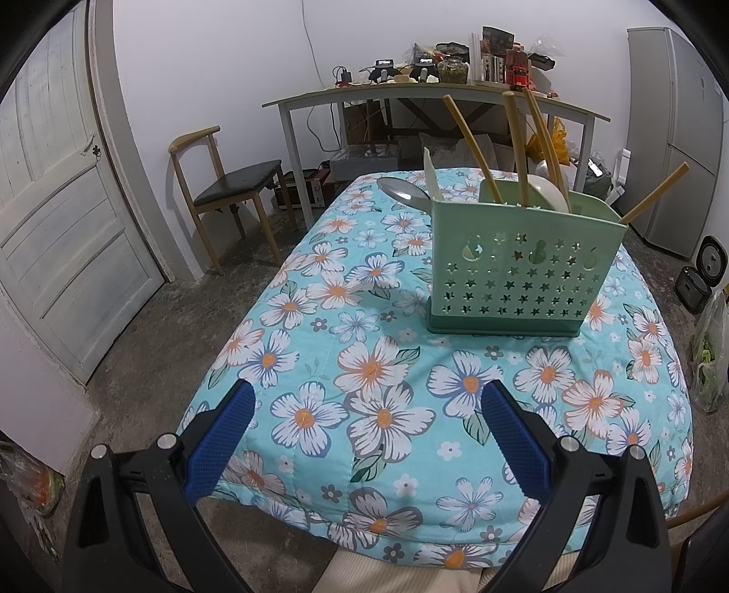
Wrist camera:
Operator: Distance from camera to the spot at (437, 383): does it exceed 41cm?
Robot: No.
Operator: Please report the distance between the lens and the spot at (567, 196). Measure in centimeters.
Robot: Maybe 19.2cm.
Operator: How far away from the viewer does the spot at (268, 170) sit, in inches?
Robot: Around 43.4in.
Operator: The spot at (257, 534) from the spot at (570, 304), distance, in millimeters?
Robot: I get 805mm.
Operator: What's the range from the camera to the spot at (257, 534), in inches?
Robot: Around 19.7in.
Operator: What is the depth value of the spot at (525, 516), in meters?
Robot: Around 0.144m.
